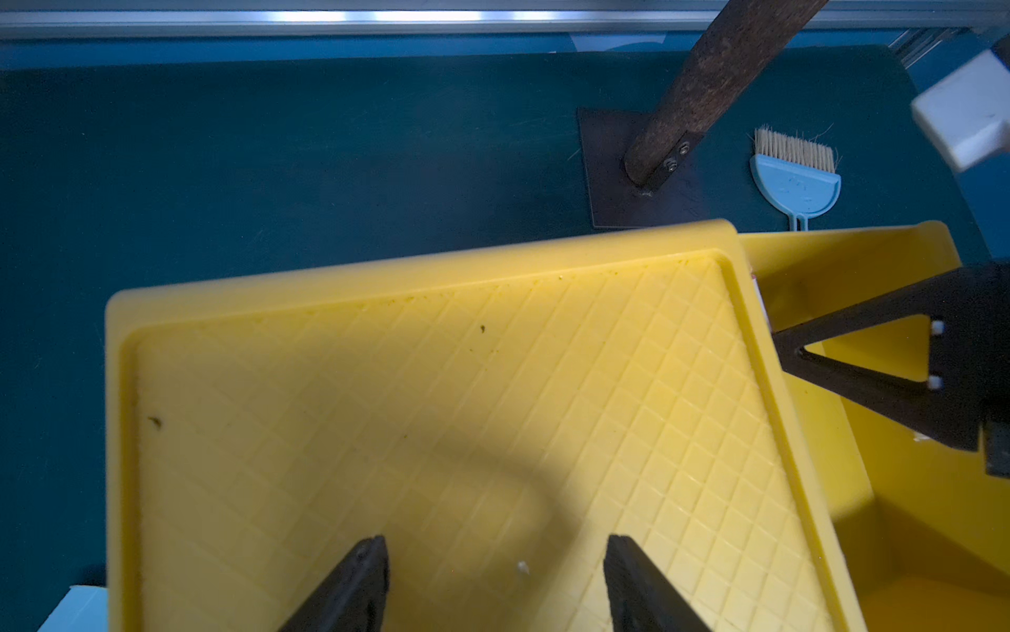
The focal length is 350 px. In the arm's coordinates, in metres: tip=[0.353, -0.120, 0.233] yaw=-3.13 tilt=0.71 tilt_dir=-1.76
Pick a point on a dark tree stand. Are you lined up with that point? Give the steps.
Dark tree stand: pixel (622, 175)
Where the gripper would land if it went straight down: (494, 518)
Offset right in the picture ≈ 0.176 m
Offset up in the picture ≈ 0.267 m
Picture right, in the arm's axes = (cos(yaw), sin(yaw)) = (cos(-3.13), sin(-3.13)) = (-1.000, -0.012)
Picture up, in the arm's axes = (-sin(yaw), cos(yaw)) = (0.012, -1.000)
Move = offset right × picture right + offset up × picture up = 0.176 × (-1.000, -0.012) + 0.267 × (0.012, -1.000) = (-0.173, -0.269) m
New position = tip + move = (0.353, -0.120) + (-0.173, -0.269) = (0.180, -0.389) m
Distance to move = √((-0.173)² + (-0.269)²) = 0.320 m
Lined up (within 0.02 m)? 0.320 ≥ 0.02, so no
